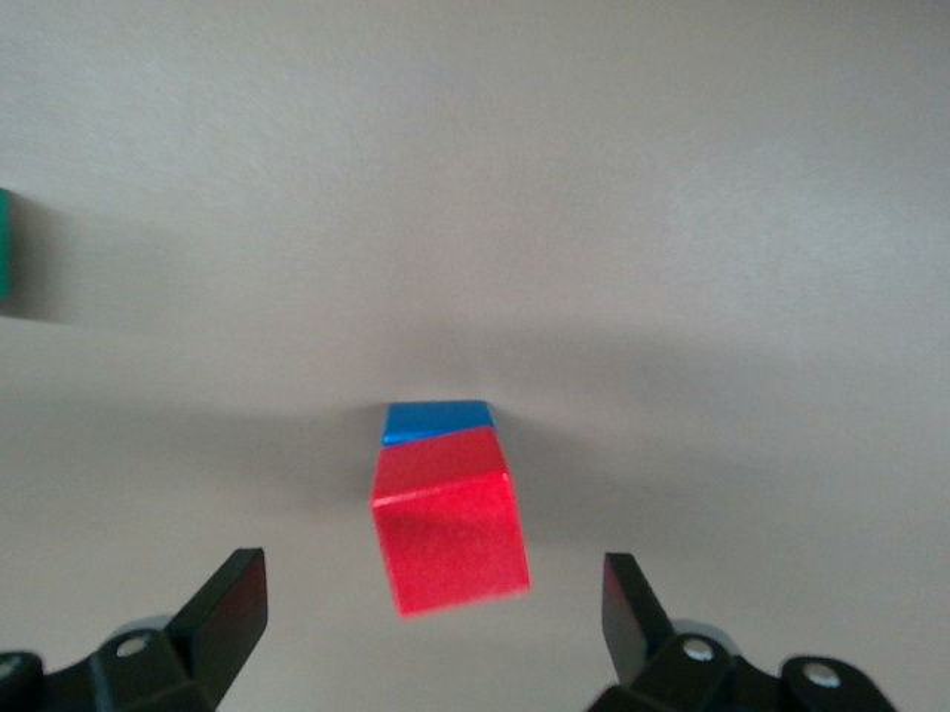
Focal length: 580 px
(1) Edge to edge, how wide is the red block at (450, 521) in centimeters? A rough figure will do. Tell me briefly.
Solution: Approximately 5 cm.
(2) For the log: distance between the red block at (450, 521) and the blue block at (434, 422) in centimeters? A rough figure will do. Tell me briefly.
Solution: 7 cm
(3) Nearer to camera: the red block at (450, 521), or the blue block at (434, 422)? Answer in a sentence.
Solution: Pretty sure it's the red block.
